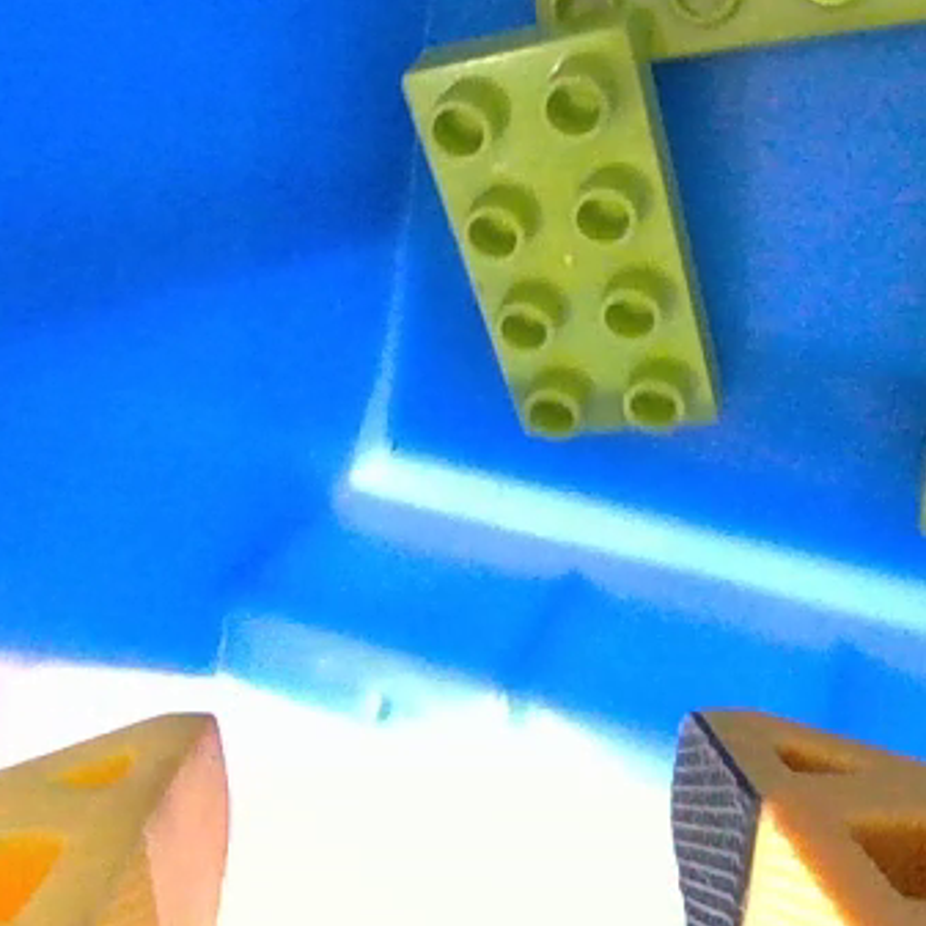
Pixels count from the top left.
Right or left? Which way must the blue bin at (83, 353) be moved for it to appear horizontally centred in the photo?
right
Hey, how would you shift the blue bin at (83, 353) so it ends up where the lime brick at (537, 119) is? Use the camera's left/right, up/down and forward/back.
2.1in to the right, 1.3in up and 1.1in forward
